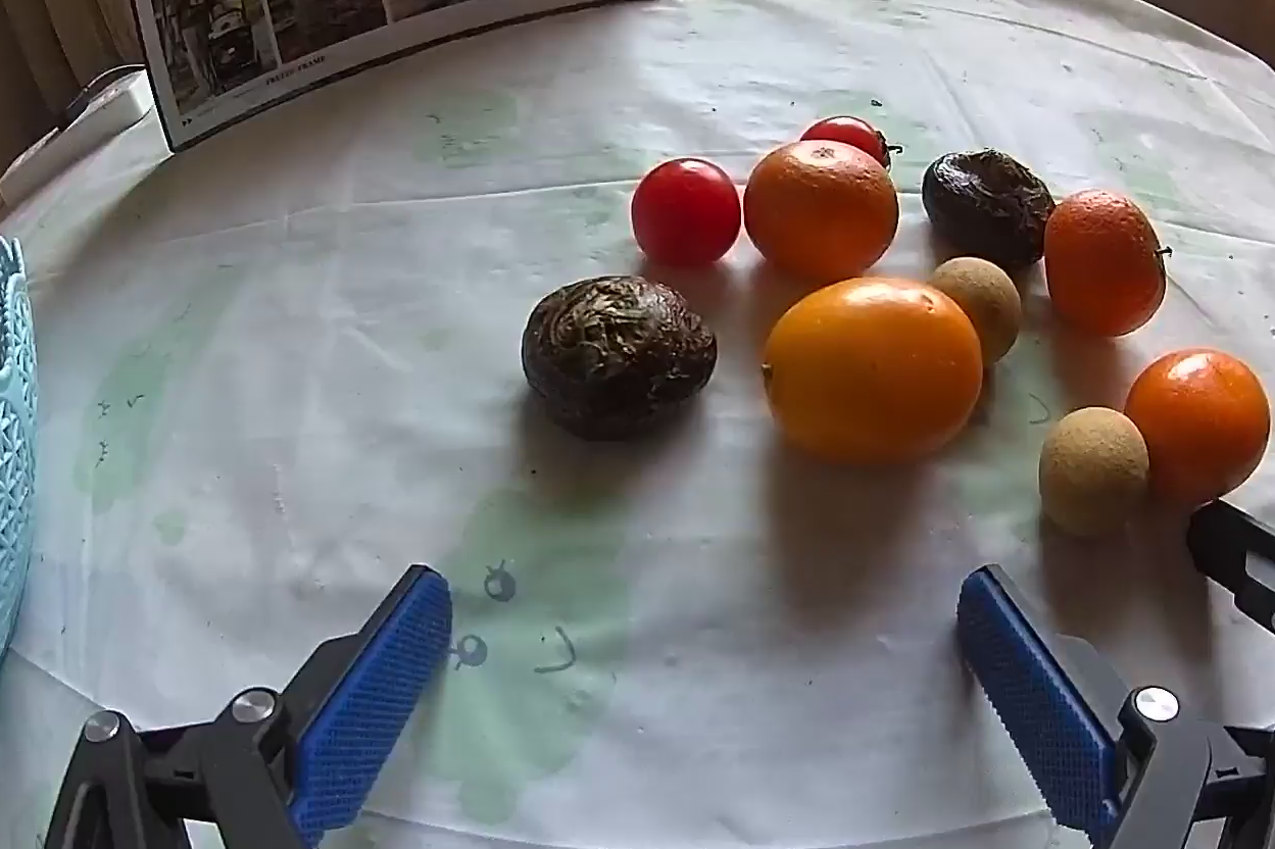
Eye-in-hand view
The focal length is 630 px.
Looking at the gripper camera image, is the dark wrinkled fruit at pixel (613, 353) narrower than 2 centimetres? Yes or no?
No.
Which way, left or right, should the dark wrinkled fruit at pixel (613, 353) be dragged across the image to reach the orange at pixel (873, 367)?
Right.
